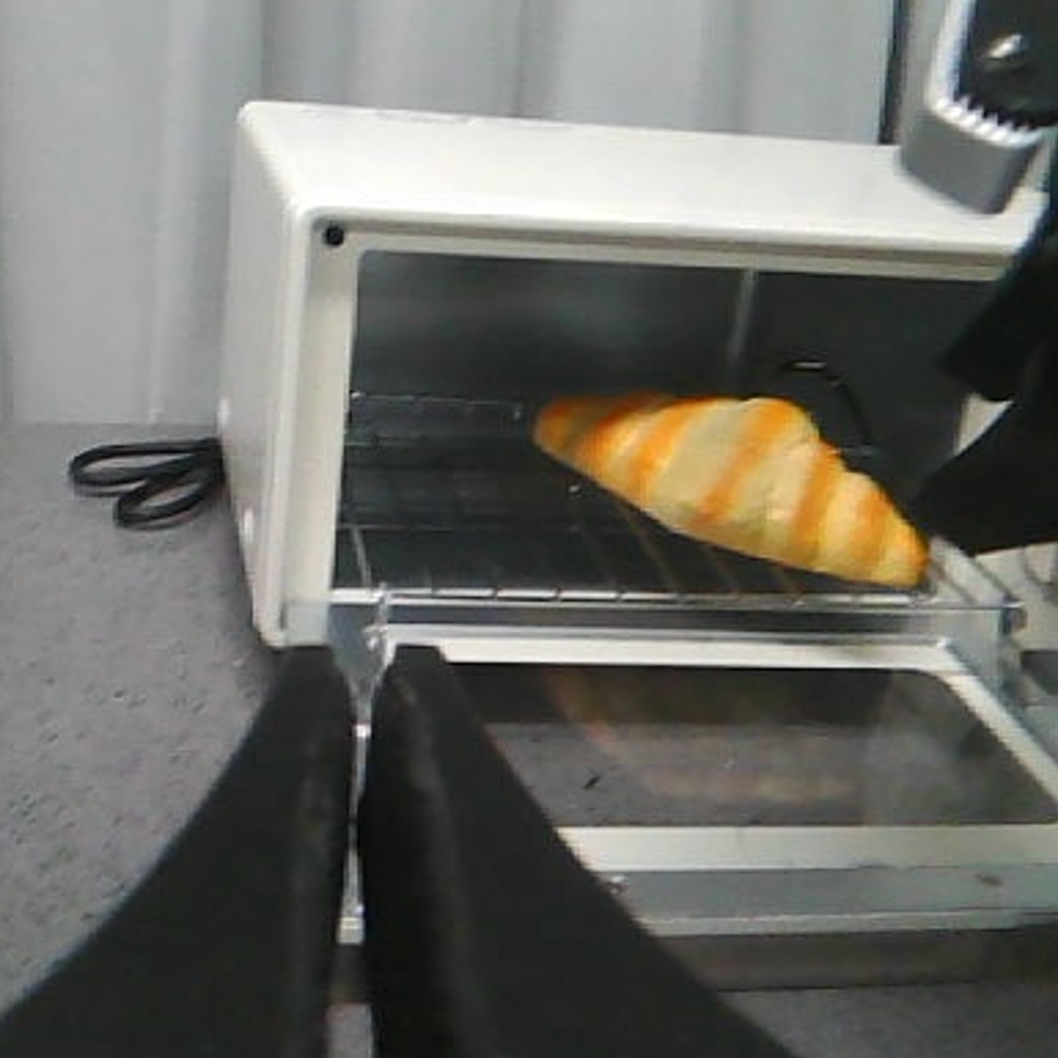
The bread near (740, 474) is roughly 6.0 centimetres across.
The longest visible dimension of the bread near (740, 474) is 14.4 centimetres.
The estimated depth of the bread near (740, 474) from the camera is 51.3 centimetres.
